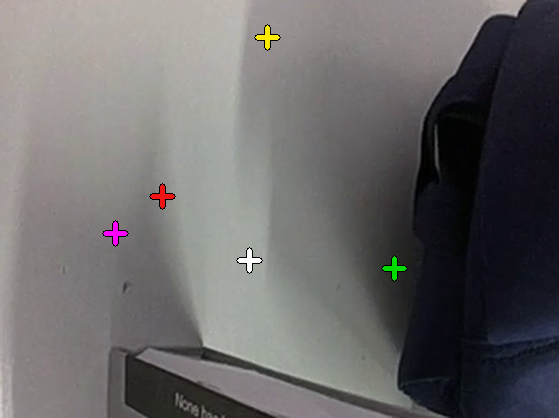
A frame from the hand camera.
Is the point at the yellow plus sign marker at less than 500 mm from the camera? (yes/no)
Yes
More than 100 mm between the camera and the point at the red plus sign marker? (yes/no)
Yes
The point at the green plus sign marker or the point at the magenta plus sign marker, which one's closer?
the point at the magenta plus sign marker
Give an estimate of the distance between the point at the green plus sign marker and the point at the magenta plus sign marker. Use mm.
I'd say 156 mm.
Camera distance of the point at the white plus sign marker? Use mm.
Around 232 mm.
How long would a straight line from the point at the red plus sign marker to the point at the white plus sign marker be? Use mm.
Estimated: 48 mm.
